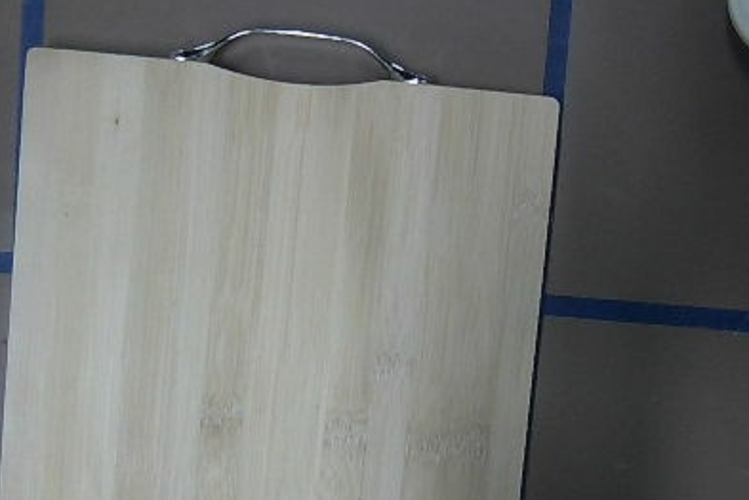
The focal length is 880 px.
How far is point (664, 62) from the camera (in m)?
0.399
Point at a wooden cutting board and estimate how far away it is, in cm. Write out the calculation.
Location: (283, 413)
Endpoints: (4, 400), (525, 433)
Apparent size = √((525 − 4)² + (433 − 400)²) = 522 px
Real size ≈ 24.1 cm
Depth = focal length × real size / apparent size = 880 × 24.1 / 522 = 40.6 cm
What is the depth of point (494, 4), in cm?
39.8
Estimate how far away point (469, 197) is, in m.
0.400
